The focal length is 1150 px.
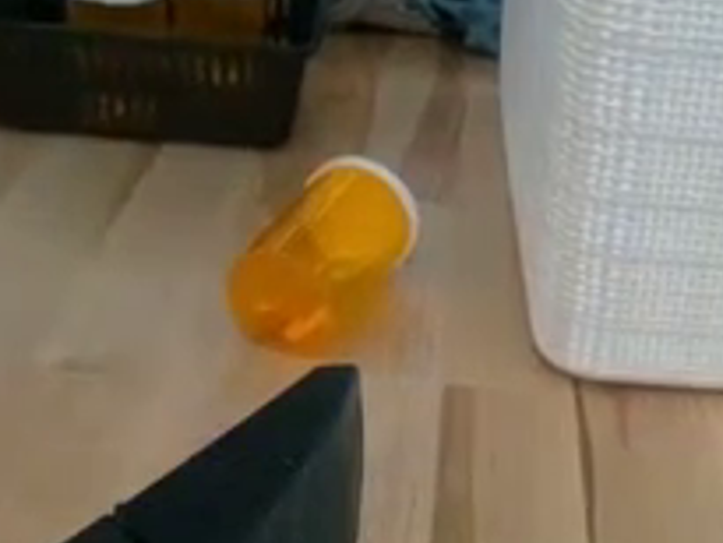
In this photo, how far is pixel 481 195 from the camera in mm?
498

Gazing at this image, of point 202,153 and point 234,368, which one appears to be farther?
point 202,153

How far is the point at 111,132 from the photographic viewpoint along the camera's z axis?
51.4 centimetres

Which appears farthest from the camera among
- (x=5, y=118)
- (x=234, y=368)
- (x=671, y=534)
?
(x=5, y=118)

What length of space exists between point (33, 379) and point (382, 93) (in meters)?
0.274

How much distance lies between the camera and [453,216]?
480 mm

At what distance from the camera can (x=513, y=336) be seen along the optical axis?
40.8cm

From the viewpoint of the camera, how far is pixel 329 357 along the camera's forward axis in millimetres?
392

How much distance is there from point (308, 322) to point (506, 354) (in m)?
0.070

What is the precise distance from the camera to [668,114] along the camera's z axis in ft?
1.052

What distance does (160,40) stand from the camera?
1.586 ft

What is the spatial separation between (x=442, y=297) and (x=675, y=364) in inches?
3.66

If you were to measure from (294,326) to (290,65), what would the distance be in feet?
0.473

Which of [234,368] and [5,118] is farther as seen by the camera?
[5,118]

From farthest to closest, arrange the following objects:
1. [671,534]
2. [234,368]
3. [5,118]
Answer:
1. [5,118]
2. [234,368]
3. [671,534]

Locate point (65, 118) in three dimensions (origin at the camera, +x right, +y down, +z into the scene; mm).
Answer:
(-126, -67, 511)

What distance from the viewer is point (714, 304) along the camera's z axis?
0.358 metres

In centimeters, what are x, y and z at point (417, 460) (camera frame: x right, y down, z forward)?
(1.8, 5.7, 35.0)

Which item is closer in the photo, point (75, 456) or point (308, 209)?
point (75, 456)

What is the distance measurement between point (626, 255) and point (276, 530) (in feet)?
0.945

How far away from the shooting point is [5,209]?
1.512 ft

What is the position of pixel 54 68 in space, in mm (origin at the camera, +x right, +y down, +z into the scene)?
(-126, -85, 495)

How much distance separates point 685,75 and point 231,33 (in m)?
0.264
